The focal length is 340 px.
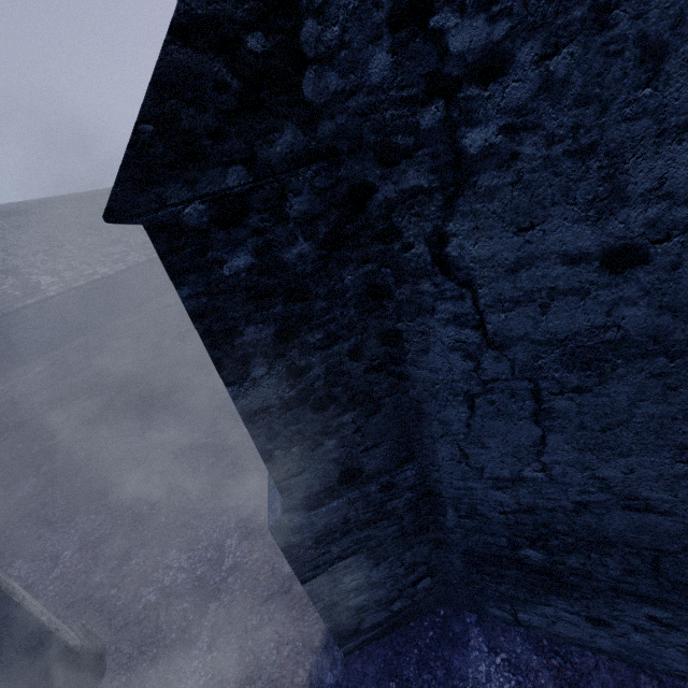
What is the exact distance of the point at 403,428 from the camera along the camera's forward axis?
2.88 m

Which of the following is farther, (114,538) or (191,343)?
(191,343)

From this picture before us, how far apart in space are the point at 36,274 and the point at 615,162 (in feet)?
95.6

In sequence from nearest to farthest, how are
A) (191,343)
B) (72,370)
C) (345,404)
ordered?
1. (345,404)
2. (191,343)
3. (72,370)

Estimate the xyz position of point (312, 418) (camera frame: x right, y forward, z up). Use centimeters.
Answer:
(-24, 258, -56)

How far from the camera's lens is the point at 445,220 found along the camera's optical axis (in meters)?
1.95

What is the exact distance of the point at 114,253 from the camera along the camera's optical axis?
25828mm

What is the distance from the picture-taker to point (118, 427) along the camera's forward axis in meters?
9.99

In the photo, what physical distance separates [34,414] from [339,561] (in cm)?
1464

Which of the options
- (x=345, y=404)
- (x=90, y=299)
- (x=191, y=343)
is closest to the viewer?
(x=345, y=404)

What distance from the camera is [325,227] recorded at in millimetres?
2100

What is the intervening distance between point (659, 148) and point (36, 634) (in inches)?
264

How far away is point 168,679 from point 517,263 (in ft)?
19.1

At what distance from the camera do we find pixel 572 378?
2119 millimetres

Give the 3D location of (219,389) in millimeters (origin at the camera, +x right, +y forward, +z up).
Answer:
(-3762, 10422, -1384)

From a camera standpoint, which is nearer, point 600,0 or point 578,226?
point 600,0

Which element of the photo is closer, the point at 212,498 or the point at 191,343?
the point at 212,498

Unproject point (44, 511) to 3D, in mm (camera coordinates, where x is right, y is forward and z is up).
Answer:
(-6524, 7496, -3643)

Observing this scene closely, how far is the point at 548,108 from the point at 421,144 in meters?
0.57

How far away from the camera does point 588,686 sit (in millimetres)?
3166

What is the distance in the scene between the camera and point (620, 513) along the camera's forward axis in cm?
245

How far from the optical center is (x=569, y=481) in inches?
98.2

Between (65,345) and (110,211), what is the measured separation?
25.2 metres
